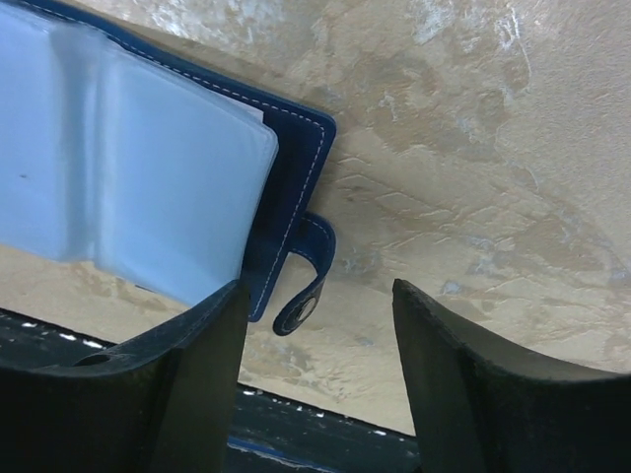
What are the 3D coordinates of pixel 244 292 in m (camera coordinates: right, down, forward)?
(-0.028, 0.018, 0.138)

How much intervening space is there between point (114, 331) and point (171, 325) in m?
0.137

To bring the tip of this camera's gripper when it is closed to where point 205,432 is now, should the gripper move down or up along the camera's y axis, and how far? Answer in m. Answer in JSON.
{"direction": "down", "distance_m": 0.029}

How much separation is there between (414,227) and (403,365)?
0.053 meters

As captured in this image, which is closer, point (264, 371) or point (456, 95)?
point (456, 95)

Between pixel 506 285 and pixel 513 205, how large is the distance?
0.041 meters

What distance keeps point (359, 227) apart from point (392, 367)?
3.73 inches

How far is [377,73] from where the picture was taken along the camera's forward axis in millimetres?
119

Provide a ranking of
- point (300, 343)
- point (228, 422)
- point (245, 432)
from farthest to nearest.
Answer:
point (245, 432) → point (300, 343) → point (228, 422)

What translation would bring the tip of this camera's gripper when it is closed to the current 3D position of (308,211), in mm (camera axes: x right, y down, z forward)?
(-5, -30, 3)

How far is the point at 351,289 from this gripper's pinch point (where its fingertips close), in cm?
3.0

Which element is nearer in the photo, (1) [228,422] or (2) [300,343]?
(1) [228,422]

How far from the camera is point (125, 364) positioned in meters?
0.071

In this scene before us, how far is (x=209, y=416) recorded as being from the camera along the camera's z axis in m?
0.097

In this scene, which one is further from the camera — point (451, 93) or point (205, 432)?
point (451, 93)

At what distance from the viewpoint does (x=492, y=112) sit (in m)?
0.124

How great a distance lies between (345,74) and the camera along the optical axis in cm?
12.0

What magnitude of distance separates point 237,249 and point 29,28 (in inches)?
3.39

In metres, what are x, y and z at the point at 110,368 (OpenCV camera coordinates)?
(-0.037, 0.022, 0.067)

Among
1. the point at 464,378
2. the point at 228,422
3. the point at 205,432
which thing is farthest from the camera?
the point at 228,422

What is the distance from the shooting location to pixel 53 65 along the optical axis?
11.3cm

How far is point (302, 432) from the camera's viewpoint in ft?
0.835

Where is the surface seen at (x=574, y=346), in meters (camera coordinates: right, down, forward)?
(0.124, 0.051, 0.189)

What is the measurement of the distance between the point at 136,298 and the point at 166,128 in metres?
0.107

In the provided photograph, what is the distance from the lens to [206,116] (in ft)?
0.362

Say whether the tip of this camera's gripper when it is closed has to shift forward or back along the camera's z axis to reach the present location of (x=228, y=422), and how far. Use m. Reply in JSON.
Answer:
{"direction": "back", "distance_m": 0.032}

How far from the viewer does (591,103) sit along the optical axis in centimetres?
12.0
